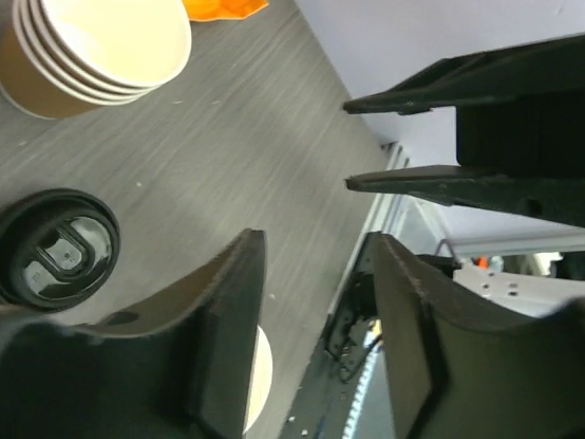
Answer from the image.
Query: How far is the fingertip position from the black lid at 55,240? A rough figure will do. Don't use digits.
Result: twenty-three centimetres
